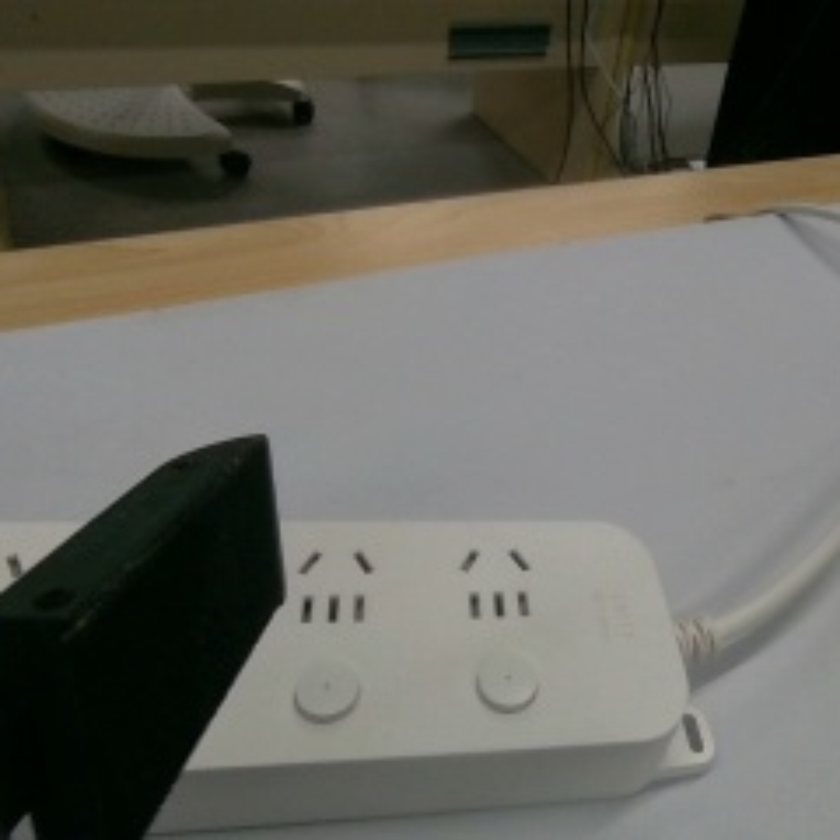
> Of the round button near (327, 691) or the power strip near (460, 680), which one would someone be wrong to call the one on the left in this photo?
the power strip
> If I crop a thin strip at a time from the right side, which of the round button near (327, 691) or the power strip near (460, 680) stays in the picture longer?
the round button
